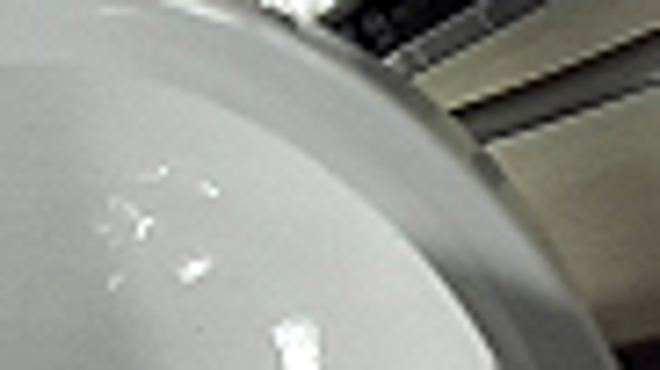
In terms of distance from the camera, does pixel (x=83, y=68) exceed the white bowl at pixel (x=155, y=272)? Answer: No.
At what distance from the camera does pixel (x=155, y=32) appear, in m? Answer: About 0.126 meters from the camera.
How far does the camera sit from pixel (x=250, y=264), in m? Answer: Roughly 0.173 meters from the viewpoint.
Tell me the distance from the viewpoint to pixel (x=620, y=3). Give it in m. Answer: Pixel (x=620, y=3) sits about 0.935 meters away.
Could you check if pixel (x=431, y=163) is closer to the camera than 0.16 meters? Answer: Yes.
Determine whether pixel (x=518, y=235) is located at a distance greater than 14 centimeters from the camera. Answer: No.
